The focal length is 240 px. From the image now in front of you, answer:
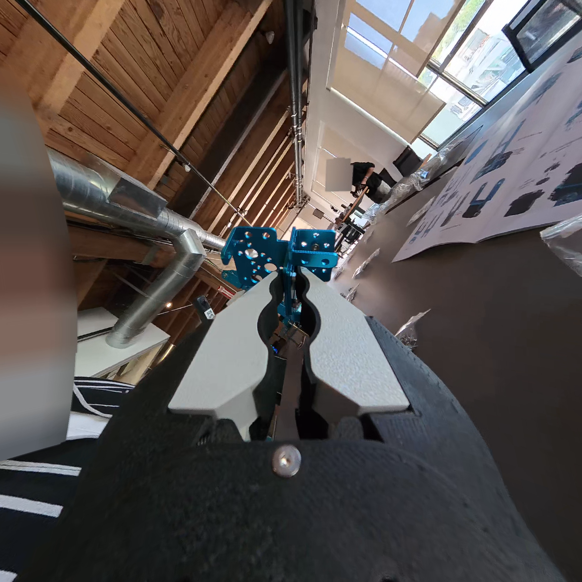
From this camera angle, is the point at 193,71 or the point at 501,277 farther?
the point at 193,71

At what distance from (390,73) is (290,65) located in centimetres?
159.7

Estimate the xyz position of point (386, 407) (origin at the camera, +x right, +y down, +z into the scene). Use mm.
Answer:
(25, 31, 64)

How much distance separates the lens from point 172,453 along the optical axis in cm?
5.5

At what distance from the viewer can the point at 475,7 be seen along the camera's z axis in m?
2.685

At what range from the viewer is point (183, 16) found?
2.284 meters

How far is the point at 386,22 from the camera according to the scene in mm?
3291

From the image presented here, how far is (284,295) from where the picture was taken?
14.0 centimetres

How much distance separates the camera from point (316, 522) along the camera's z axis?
0.139 feet

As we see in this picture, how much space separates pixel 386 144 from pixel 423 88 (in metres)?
1.269

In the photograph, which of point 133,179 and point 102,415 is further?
point 133,179

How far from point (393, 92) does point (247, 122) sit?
2.516 metres

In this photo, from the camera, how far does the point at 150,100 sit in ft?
8.209

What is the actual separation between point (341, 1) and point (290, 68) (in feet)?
3.034

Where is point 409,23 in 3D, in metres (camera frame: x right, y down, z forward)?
(1.532, -3.458, 3.153)

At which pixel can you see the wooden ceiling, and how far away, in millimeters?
[142,63], 2215 millimeters

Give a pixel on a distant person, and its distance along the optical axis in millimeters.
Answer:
(366,179), 4112 millimeters

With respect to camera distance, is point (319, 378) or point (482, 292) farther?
point (482, 292)

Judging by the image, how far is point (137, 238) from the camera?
2893mm

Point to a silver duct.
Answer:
(163, 290)
